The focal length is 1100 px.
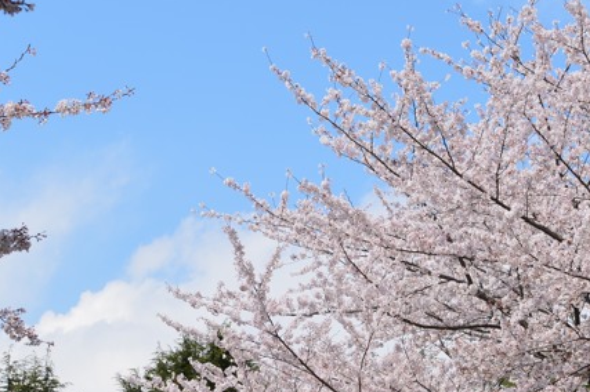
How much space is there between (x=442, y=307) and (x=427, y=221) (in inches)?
26.5

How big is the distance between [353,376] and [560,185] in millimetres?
1872

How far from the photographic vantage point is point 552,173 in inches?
288

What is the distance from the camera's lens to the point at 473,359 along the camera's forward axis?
6.61 meters

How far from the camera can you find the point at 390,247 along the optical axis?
735 centimetres

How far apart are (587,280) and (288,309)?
2.32 meters

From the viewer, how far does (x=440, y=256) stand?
285 inches

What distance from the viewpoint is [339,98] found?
7822mm

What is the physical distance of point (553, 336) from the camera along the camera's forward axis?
20.7ft

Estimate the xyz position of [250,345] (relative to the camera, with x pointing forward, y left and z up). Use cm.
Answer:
(706, 29, -97)

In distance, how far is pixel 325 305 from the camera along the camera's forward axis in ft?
25.8

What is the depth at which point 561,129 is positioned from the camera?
7601 mm

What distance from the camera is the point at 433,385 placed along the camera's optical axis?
7004 millimetres

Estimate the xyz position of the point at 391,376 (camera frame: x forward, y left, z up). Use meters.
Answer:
(7.04, -0.62, -1.16)

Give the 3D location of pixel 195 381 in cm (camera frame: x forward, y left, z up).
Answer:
(778, 71, -133)
